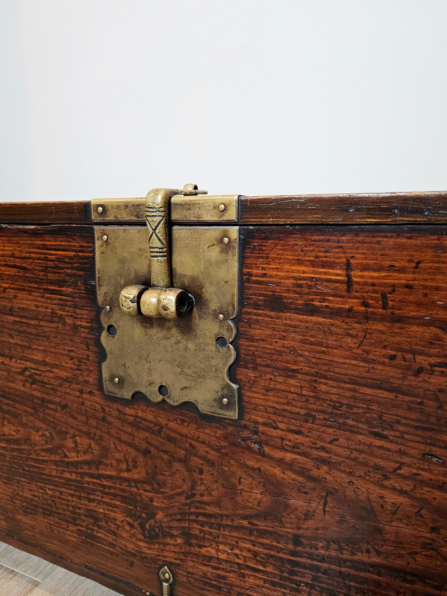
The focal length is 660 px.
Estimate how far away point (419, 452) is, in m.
0.528
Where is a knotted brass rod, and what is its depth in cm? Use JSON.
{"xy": [162, 230], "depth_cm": 57.5}
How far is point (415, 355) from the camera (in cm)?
51.7
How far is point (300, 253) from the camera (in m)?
0.541
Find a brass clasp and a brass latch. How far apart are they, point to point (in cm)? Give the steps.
Brass clasp: at (159, 264), depth ≈ 57.9 cm
Brass latch: at (169, 300), depth ≈ 56.0 cm
Offset across the image ≈ 3.3 cm
Depth offset = 57.9 − 56.0 = 1.9 cm
Distance = √(offset across the image² + depth offset²) = √(3.3² + 1.9²) = 3.8 cm
